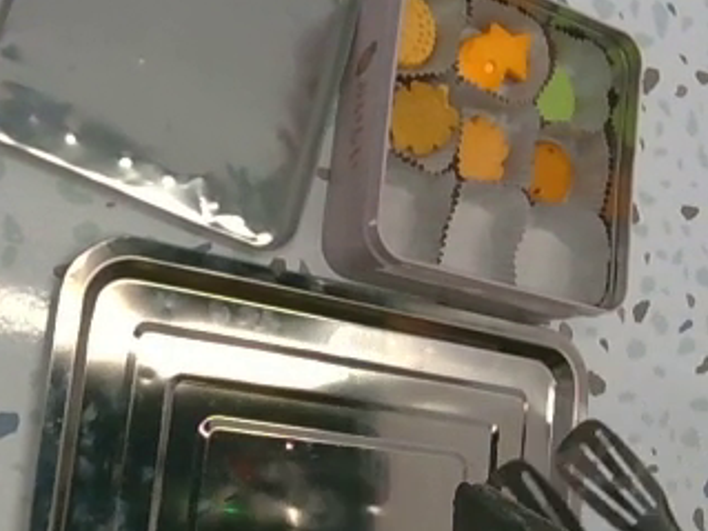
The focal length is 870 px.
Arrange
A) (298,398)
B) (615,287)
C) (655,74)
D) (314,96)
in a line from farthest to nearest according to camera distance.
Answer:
(655,74) → (615,287) → (314,96) → (298,398)

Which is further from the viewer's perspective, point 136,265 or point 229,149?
point 229,149

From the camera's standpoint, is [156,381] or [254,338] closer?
[156,381]

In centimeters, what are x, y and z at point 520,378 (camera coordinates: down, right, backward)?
(7.3, 10.5, -56.5)

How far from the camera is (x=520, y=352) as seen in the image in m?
0.567

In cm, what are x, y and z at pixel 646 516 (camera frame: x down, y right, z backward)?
(17.0, 19.7, -59.5)

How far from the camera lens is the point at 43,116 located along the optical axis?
1.407ft

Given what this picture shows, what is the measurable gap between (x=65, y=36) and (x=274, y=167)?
0.131 m

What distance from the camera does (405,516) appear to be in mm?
504

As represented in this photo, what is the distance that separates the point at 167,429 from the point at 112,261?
0.091m

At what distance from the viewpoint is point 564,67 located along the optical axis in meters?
0.587

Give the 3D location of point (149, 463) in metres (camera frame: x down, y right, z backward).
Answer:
(0.101, -0.104, -0.428)

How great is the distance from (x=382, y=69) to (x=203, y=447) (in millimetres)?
227

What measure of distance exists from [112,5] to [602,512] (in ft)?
1.420

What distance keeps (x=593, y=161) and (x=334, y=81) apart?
7.08 inches

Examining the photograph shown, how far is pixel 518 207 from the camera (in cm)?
54.8

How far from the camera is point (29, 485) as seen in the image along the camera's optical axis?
0.395 m

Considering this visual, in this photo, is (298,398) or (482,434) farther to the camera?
(482,434)

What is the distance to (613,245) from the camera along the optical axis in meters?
0.560

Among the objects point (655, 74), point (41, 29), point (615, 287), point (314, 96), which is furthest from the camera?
point (655, 74)

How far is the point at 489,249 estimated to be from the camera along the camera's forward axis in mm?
540

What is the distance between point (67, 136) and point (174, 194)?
62 millimetres

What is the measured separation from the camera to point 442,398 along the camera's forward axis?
1.742ft
